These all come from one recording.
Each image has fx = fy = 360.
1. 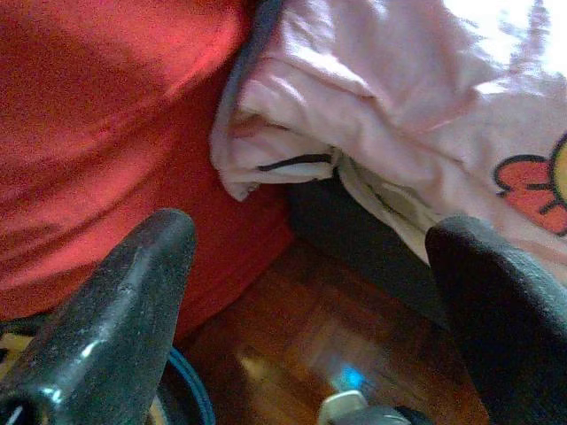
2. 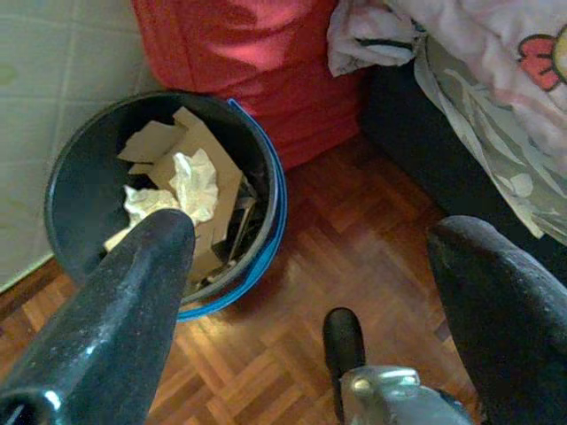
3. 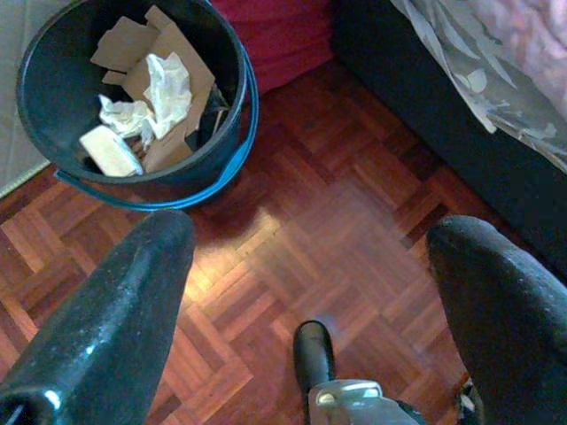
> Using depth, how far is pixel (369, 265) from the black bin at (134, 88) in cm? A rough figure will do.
53
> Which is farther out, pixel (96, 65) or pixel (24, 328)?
pixel (24, 328)
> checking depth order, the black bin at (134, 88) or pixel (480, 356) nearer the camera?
pixel (480, 356)
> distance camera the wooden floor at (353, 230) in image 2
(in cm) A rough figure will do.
72
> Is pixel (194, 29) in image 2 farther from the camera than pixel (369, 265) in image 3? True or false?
False
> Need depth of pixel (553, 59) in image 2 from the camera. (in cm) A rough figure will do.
35
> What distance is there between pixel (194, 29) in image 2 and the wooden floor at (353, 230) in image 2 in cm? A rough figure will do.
48
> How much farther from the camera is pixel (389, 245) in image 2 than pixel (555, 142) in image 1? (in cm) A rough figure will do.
50
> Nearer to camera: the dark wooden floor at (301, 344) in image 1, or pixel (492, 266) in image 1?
pixel (492, 266) in image 1
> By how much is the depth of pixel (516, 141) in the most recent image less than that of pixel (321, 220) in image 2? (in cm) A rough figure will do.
20
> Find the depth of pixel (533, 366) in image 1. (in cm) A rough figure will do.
6
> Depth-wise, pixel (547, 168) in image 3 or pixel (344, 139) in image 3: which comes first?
pixel (547, 168) in image 3
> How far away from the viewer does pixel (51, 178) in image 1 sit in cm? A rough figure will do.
20
